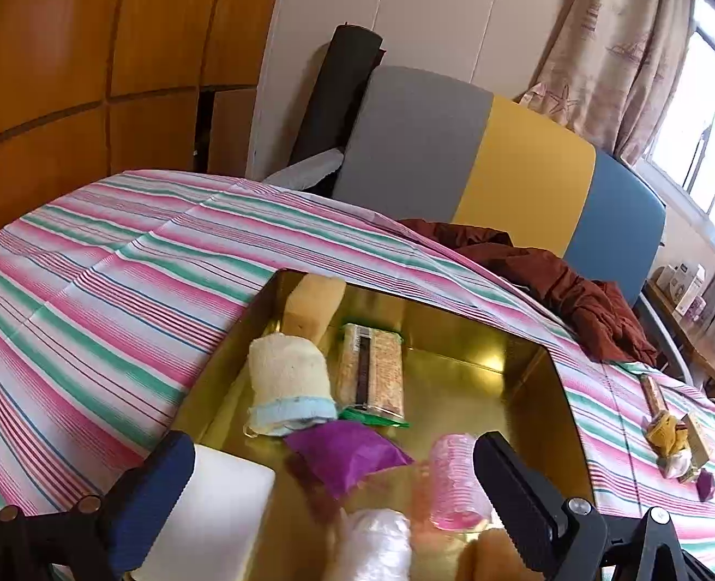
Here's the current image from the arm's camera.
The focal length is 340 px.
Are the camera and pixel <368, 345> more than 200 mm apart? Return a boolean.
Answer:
True
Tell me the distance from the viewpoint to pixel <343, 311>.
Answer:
Pixel <343, 311> sits about 31 cm away.
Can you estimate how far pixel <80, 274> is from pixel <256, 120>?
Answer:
Straight line: 123 cm.
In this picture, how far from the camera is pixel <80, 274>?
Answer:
It's 29 cm away.
